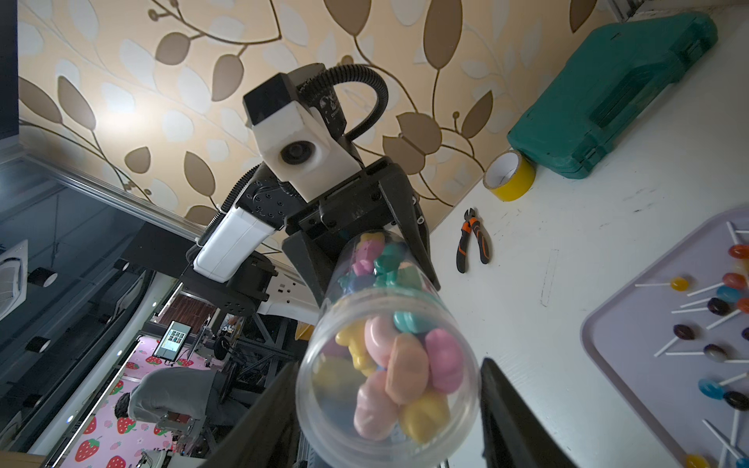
- Moving the yellow tape roll the greatest distance sideways to touch a side border, which border, left or right, would it touch?
- left
- Sliding the yellow tape roll straight sideways out of the frame, which way is the shorter trip, right or left?
- right
